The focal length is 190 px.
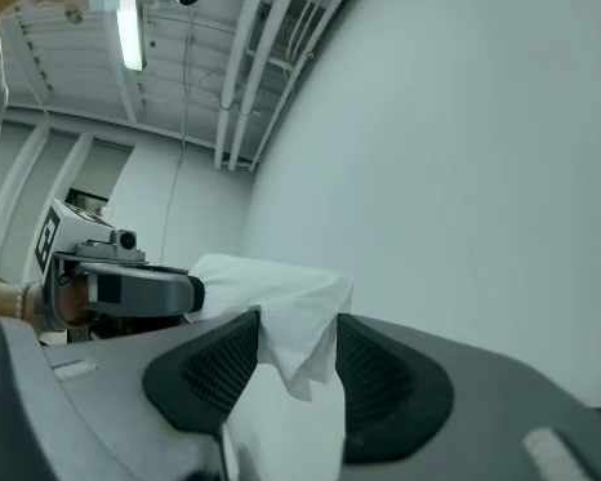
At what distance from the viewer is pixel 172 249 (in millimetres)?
1864

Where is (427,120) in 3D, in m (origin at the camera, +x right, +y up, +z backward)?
(0.198, 0.182, -0.235)

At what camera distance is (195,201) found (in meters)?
2.054

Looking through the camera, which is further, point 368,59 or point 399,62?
point 368,59

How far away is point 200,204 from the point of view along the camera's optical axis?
2075 mm

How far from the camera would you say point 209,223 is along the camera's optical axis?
2075 millimetres

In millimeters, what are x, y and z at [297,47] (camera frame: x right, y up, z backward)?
(-23, 1253, -920)

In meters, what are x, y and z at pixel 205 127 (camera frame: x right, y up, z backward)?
(-1.110, 1.300, -1.906)

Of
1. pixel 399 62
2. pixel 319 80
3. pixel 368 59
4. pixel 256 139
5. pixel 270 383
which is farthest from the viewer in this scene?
pixel 256 139

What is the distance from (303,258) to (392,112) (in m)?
0.425

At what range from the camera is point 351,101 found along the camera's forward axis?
0.464m

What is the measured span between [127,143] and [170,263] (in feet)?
5.650

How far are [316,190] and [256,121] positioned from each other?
69.73 inches

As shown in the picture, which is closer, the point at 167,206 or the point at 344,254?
the point at 344,254

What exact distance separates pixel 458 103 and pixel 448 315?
27.6cm

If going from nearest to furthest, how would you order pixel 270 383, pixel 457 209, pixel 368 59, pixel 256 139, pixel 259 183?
pixel 457 209 < pixel 368 59 < pixel 270 383 < pixel 259 183 < pixel 256 139

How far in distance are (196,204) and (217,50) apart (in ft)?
5.160

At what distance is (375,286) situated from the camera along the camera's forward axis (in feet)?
0.964

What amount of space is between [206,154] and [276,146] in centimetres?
135.6

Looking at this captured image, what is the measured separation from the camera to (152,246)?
1.785 m

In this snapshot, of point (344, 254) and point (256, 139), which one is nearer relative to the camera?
point (344, 254)

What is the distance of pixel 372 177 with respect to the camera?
1.138ft

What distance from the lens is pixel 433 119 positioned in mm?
225
